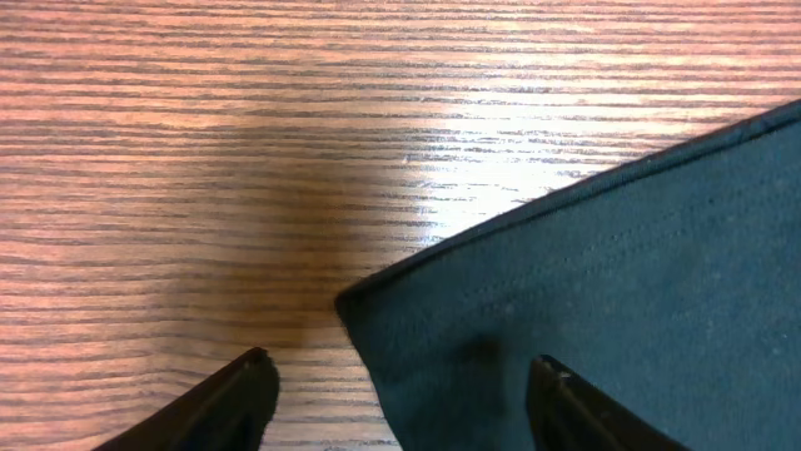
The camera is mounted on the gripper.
TCP lateral offset to the black garment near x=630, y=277 ... right: 2.6 in
up/down move to align with the black garment (tool frame) ... up: 0.3 in
the black garment forward separation from fingertips along the approach axis ... 1.1 in
